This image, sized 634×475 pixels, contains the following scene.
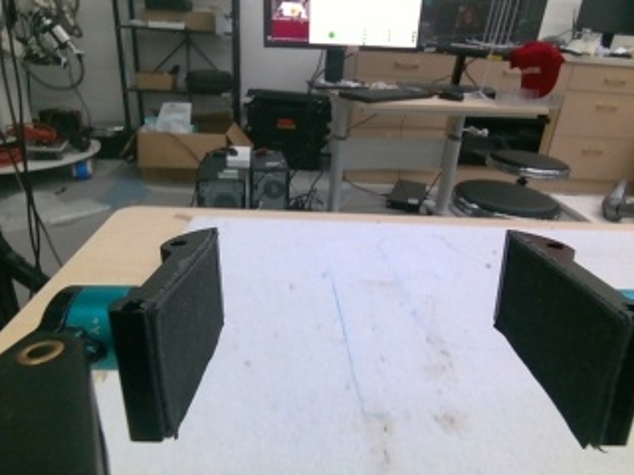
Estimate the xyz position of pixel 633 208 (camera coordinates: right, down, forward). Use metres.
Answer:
(1.650, -0.150, 2.220)

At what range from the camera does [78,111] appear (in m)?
2.738

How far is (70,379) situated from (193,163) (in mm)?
2495

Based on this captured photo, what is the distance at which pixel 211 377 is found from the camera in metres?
0.239

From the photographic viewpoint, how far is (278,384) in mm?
236

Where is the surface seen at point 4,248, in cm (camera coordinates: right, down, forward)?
(-75.0, 2.6, 103.0)

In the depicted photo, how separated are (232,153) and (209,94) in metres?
1.360

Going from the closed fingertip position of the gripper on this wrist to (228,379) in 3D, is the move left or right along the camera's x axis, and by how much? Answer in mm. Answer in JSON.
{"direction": "left", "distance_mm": 59}

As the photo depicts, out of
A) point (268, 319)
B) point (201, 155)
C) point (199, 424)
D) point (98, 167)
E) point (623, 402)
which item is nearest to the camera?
point (623, 402)

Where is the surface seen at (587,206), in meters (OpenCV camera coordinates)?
(1.641, -0.187, 2.586)

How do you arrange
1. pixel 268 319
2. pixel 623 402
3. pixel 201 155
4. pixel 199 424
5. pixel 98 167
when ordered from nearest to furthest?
pixel 623 402 < pixel 199 424 < pixel 268 319 < pixel 201 155 < pixel 98 167

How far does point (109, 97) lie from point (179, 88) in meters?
0.523

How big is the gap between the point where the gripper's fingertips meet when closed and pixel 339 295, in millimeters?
213

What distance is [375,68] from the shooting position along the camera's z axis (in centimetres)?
250.6

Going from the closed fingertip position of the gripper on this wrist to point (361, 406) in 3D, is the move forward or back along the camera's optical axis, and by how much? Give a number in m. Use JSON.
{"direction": "forward", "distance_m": 0.112}

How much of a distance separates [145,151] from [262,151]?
2.769ft

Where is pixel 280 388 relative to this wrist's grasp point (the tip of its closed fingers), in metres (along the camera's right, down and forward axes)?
(-0.030, 0.075, 0.121)

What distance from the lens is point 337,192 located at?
1.955m

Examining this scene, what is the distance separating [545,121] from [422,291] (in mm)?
2880

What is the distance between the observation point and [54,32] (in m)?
2.346

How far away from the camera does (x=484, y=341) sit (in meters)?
0.281

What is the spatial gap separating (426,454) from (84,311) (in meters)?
0.180

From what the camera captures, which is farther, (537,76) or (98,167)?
(98,167)

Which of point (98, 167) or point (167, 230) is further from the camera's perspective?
point (98, 167)

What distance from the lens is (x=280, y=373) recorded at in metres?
0.245

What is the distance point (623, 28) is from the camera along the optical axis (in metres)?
2.845
